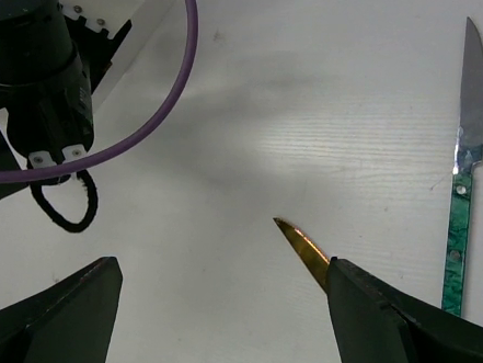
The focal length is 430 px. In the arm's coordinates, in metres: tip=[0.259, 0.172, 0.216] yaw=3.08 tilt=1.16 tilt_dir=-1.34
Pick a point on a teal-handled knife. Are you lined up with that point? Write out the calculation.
Teal-handled knife: pixel (460, 181)
Going straight down, the gripper lands at: (385, 285)
Gap right in the picture ≈ 0.059 m
Gap up in the picture ≈ 0.071 m
Picture right, in the arm's axes = (cos(yaw), sin(yaw)) = (cos(3.08), sin(3.08)) = (-0.998, 0.062)
Picture up, in the arm's axes = (-sin(yaw), cos(yaw)) = (-0.062, -0.998)
Move = gap right × picture right + gap up × picture up = 0.059 × (-0.998, 0.062) + 0.071 × (-0.062, -0.998) = (-0.063, -0.067) m
Goal = tip + move = (0.259, 0.172) + (-0.063, -0.067) = (0.196, 0.105) m
Distance to move = √((-0.063)² + (-0.067)²) = 0.092 m
Lined up (within 0.02 m)? 0.092 ≥ 0.02, so no
